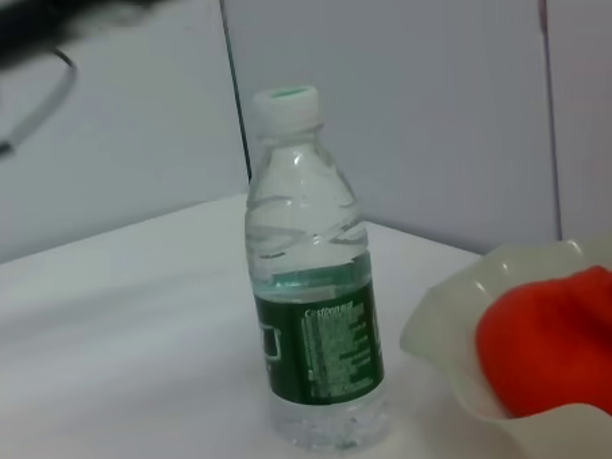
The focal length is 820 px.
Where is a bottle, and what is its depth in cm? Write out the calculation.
Location: (307, 238)
Endpoints: (287, 88), (332, 451)
Size in pixels = sqrt((332 - 287)^2 + (451 - 88)^2) = 366 px
Actual size: about 17.7 cm
Depth = focal length * actual size / size in pixels = 820 * 17.7 / 366 = 39.7 cm
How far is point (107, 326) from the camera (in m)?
0.60
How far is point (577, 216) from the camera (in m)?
0.54
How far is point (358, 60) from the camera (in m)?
0.70
